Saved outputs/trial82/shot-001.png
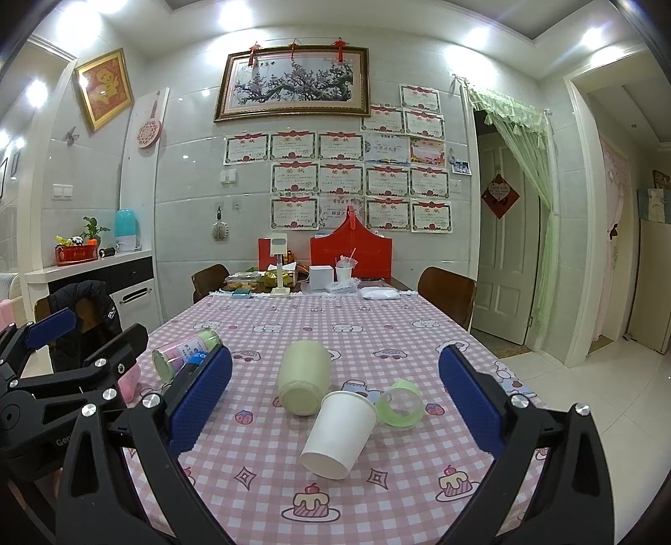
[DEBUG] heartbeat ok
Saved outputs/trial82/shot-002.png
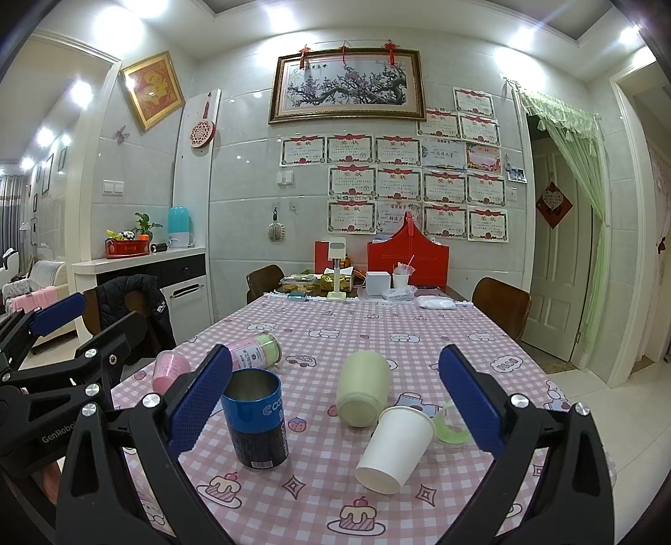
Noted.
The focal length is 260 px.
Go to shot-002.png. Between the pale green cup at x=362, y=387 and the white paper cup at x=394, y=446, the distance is 10.5 centimetres.
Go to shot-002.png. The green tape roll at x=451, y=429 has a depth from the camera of 27.5 centimetres.
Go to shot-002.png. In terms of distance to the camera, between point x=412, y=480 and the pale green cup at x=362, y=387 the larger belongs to the pale green cup at x=362, y=387.
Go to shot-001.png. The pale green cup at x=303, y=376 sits 32.4 centimetres from the camera.
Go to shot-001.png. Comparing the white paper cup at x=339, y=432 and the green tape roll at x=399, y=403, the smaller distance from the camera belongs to the white paper cup.
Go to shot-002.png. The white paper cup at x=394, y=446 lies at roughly 21.7 centimetres from the camera.
